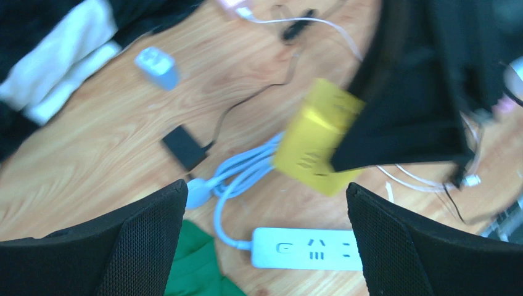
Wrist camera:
Q: Towing the white power strip and the cube located at [317, 145] away from the lens together, is the white power strip the trailing one?
a: yes
b: no
A: b
Q: Would denying that the white power strip is to the right of the plug be a mistake?
a: yes
b: no
A: a
Q: A curtain drawn sideways across the camera's view hides the cube located at [317, 145] sooner than the plug. Was it drawn from the right or left?
a: left
b: right
A: b
Q: If something moved straight from the lens to each object at the same pace, which trip, to the plug or the cube located at [317, 145], would be slower?
a: the plug
b: the cube
A: a
